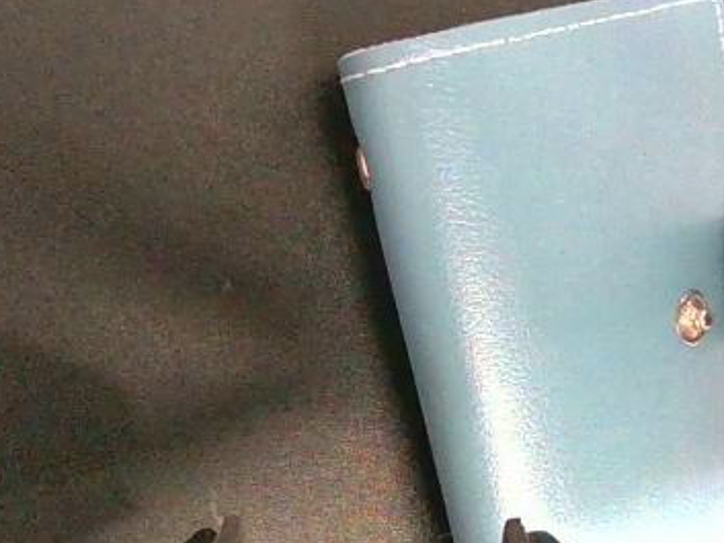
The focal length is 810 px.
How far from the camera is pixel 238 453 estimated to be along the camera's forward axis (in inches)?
4.52

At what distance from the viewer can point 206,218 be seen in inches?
4.40

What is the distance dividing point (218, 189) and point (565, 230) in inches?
2.06

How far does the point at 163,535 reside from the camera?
10.9 centimetres

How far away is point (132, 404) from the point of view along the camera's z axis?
10.7cm

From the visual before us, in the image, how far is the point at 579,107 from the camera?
0.12m

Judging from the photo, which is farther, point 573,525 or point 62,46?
point 573,525

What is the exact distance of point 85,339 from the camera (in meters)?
0.10

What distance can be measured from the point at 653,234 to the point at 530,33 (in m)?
0.04

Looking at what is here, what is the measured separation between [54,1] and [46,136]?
0.02m

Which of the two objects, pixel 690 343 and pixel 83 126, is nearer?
pixel 83 126

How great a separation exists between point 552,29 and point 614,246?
3.5 centimetres

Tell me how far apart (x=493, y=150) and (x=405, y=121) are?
0.048ft

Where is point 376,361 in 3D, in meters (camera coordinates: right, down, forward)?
(0.002, 0.014, 0.126)

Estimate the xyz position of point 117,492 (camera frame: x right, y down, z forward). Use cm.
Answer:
(-3.2, 2.9, 10.6)

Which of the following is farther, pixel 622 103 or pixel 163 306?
pixel 622 103

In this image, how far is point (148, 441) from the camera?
0.11m

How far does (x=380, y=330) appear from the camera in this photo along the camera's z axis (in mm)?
126

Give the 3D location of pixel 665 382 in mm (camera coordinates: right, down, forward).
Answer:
(51, 19, 134)

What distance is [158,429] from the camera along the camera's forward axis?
109 millimetres

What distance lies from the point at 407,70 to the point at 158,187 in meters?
0.04
